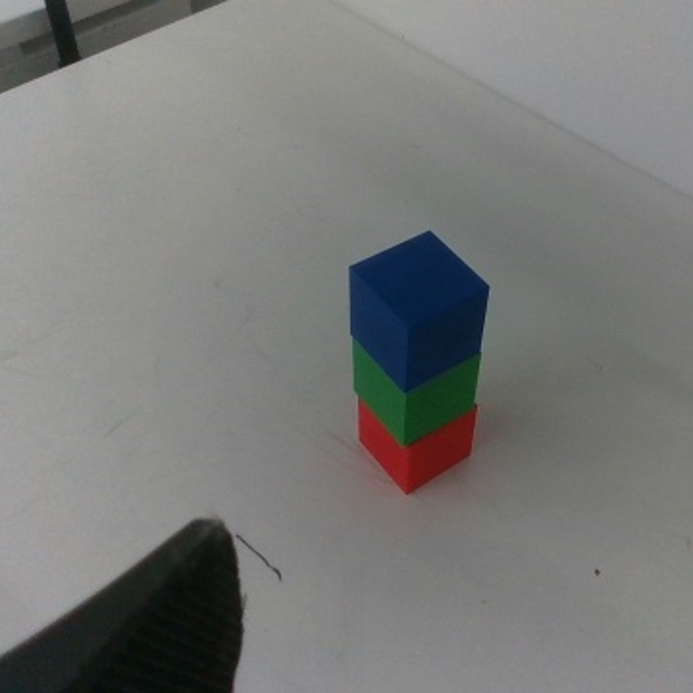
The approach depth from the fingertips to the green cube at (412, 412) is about 31.9 centimeters.
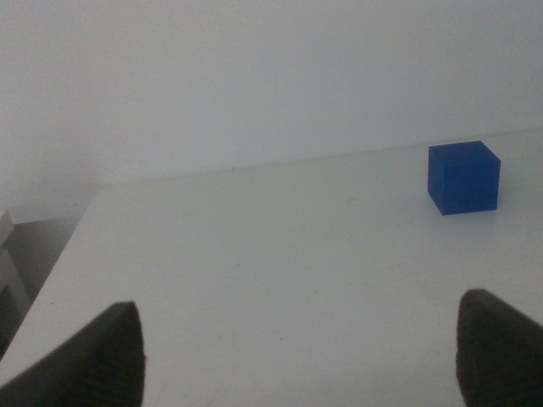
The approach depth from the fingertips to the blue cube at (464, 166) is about 34.7 centimeters.
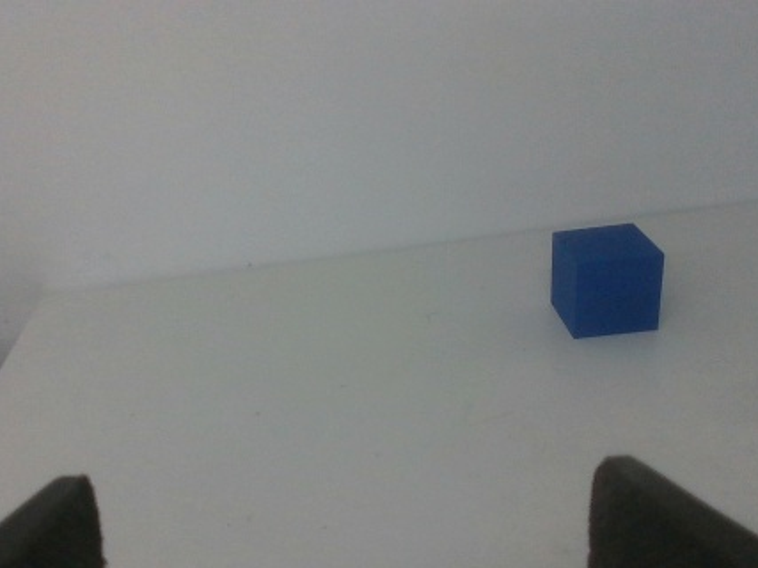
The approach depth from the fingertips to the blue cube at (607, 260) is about 34.8 centimeters.
